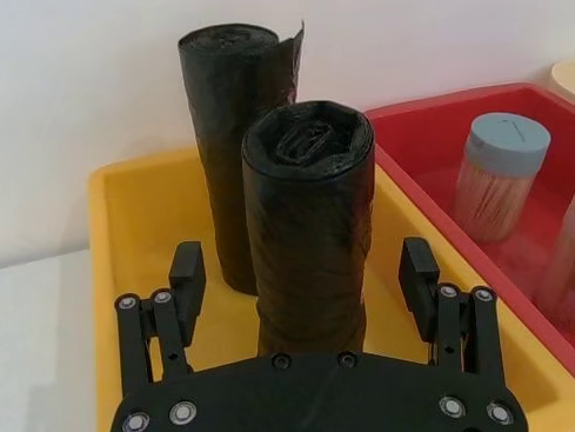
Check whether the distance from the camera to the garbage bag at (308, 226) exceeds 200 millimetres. No.
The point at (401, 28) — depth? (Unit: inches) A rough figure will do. Estimated at 14 inches.
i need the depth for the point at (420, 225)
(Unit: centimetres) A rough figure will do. Roughly 26 centimetres.
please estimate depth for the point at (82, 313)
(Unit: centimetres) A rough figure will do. Estimated at 31 centimetres.
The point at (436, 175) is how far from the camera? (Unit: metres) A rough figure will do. Estimated at 0.41 metres.
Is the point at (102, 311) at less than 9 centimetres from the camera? No.
